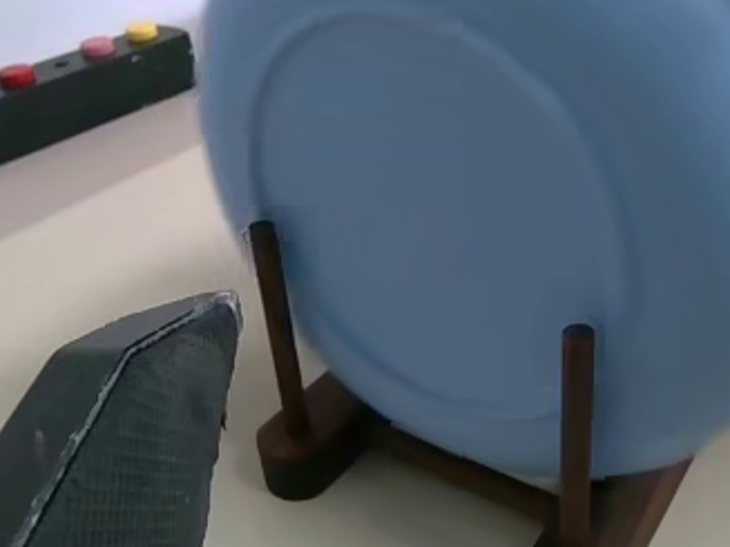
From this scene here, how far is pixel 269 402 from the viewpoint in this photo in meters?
0.333

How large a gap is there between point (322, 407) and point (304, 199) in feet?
0.271

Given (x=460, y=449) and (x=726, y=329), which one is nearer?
(x=726, y=329)

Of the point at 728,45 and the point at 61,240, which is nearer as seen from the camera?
the point at 728,45

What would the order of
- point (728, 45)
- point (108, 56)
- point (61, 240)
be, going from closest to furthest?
point (728, 45) → point (61, 240) → point (108, 56)

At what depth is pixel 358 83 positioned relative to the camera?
21.9cm

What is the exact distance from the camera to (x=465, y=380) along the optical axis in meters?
0.256

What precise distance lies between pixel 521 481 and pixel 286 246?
10.3 cm

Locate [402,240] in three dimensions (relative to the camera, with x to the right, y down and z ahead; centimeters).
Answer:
(1.1, -0.9, 23.9)

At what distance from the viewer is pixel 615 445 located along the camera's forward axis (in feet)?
0.766

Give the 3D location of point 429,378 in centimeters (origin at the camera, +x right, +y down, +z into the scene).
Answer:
(2.0, 3.1, 26.5)

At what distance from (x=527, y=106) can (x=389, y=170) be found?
0.050 m

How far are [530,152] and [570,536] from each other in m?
0.108

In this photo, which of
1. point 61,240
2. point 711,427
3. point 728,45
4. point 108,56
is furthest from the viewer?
point 108,56

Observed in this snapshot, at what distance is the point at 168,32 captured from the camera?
646 millimetres

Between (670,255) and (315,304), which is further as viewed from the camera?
(315,304)

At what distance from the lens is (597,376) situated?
21.9cm

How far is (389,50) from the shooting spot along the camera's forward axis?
207 millimetres

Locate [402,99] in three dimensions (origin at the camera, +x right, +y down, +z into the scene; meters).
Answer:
(0.009, -0.042, 0.212)

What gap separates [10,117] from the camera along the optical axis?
1.870 feet

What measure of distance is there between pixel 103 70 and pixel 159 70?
4.2 centimetres

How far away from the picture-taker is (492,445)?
0.864 ft
